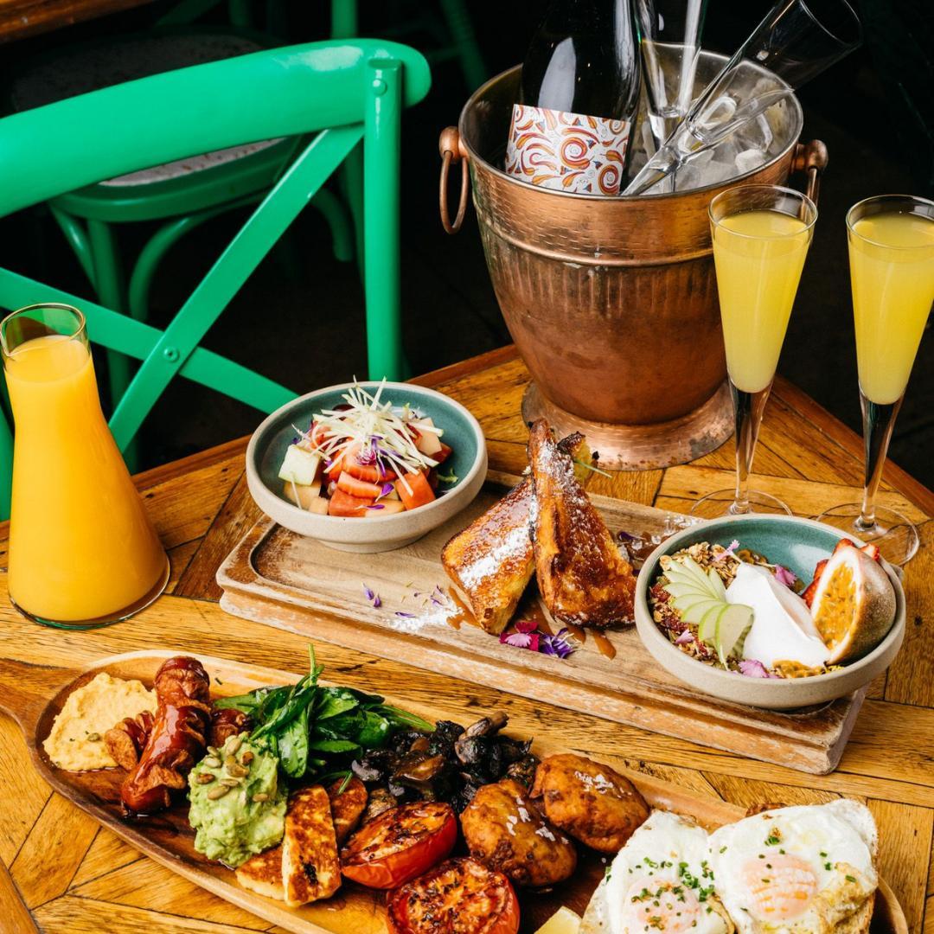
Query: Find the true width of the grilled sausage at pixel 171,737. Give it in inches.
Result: Approximately 1.1 inches.
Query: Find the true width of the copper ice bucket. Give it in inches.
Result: Approximately 8.2 inches.
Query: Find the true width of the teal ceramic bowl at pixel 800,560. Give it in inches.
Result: Approximately 5.7 inches.
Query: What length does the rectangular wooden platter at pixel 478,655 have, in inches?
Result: Approximately 14.8 inches.
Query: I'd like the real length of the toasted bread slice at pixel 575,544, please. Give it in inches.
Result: Approximately 4.9 inches.
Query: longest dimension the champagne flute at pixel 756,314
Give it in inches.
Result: Approximately 7.5 inches.
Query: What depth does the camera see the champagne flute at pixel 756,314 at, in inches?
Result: Approximately 39.3 inches.
